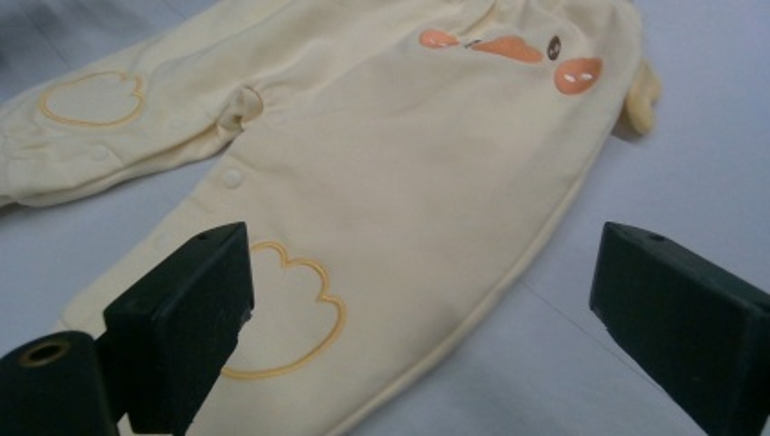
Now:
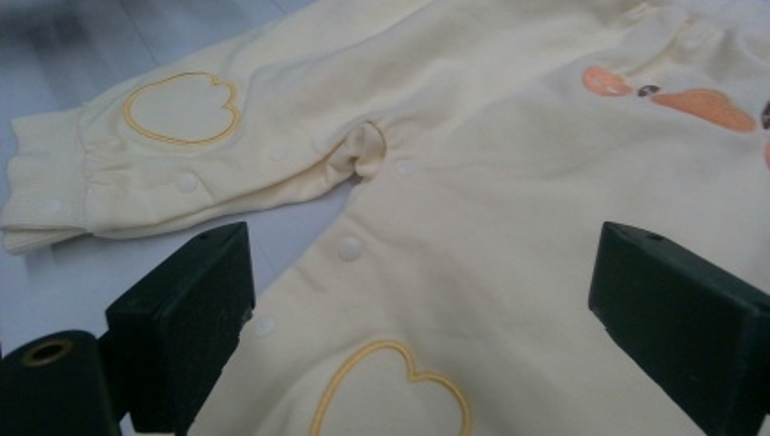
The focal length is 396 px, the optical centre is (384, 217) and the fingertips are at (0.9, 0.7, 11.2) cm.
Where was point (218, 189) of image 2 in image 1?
[127, 154]
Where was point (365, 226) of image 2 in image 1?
[244, 160]
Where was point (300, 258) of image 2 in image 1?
[193, 191]
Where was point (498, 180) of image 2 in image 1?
[355, 120]
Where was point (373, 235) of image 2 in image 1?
[250, 166]
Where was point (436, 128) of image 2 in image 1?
[308, 89]
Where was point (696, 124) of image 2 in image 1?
[501, 61]
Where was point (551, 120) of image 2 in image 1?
[396, 72]
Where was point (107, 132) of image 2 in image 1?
[25, 121]
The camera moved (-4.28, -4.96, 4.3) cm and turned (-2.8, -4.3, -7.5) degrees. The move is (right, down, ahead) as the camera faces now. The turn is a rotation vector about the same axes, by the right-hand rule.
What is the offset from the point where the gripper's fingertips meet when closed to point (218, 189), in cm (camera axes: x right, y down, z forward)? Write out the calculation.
Same point in image 1: (127, 154)
Lens distortion: small
With the camera's turn undone = (127, 154) rotated by (2.8, 4.3, 7.5) degrees = (176, 107)
Shift in y = 107 - 189 = -82 px
Pixels from centre = 107 - 217 = -110 px
Depth = (focal length * move down - pixels from centre * move ahead) / shift = (396 * (-4.96) - (-110) * 4.3) / (-82) = (-1964.16 - (-473)) / (-82) = -1491.16 / (-82) = 18.2 cm
Right of the camera = (x - centre x) * depth / focal length = (218 - 384) * 18.2 / 396 = -7.6 cm
Down from the camera = (y - centre y) * depth / focal length = (189 - 217) * 18.2 / 396 = -1.3 cm
Offset = (right, down, depth) - fingertips = (-7.6, -1.3, 18.2) - (0.9, 0.7, 11.2) = (-8.5, -2.0, 7.0) cm
Between the fingers? no
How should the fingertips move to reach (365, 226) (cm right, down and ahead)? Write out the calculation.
Same point in image 1: (244, 160)
Lens distortion: small
With the camera's turn undone = (244, 160) rotated by (2.8, 4.3, 7.5) degrees = (285, 126)
Shift in y = 126 - 226 = -100 px
Pixels from centre = 126 - 217 = -91 px
Depth = (focal length * move down - pixels from centre * move ahead) / shift = (396 * (-4.96) - (-91) * 4.3) / (-100) = (-1964.16 - (-391.3)) / (-100) = -1572.86 / (-100) = 15.7 cm
Right of the camera = (x - centre x) * depth / focal length = (365 - 384) * 15.7 / 396 = -0.8 cm
Down from the camera = (y - centre y) * depth / focal length = (226 - 217) * 15.7 / 396 = 0.4 cm
Offset = (right, down, depth) - fingertips = (-0.8, 0.4, 15.7) - (0.9, 0.7, 11.2) = (-1.7, -0.3, 4.5) cm
Between the fingers? no
